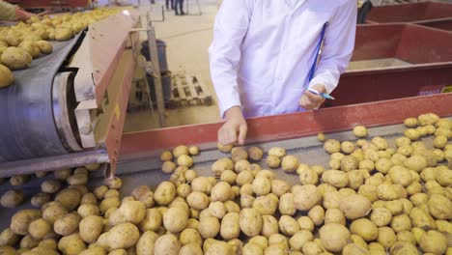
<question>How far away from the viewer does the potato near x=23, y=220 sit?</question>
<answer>78.0 cm</answer>
